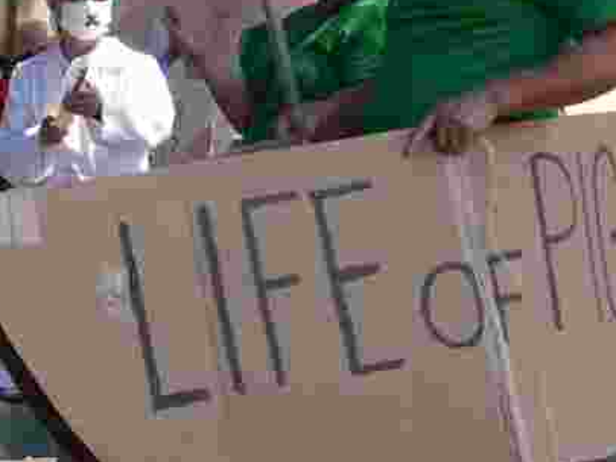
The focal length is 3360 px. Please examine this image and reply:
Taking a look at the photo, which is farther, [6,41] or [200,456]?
[6,41]

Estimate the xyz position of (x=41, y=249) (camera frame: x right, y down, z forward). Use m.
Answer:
(-0.47, 0.03, 5.91)

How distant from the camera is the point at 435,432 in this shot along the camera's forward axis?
621 cm

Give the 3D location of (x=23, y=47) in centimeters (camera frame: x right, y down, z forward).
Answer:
(-143, -92, 1683)

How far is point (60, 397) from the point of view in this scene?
5882 millimetres

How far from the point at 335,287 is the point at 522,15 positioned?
24.8 inches

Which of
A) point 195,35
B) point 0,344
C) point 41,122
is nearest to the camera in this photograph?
point 0,344

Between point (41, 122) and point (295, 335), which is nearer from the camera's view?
point (295, 335)

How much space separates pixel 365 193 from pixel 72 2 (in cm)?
538

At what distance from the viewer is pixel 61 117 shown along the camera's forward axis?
11586 millimetres

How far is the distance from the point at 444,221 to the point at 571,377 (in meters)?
0.40

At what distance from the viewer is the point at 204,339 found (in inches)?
239

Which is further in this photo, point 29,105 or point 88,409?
point 29,105

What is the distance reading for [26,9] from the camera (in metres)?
17.7

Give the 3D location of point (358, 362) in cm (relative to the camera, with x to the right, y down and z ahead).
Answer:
(9, 24, 620)

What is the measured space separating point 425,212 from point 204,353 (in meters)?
0.51

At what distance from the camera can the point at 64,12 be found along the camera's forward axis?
37.9 feet

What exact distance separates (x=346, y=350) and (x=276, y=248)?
0.23 m

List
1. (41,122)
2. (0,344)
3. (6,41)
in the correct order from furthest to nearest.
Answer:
(6,41) → (41,122) → (0,344)

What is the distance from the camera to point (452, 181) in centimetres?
623

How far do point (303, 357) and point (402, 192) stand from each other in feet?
1.18

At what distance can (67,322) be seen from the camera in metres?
5.90

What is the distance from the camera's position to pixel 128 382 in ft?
19.6
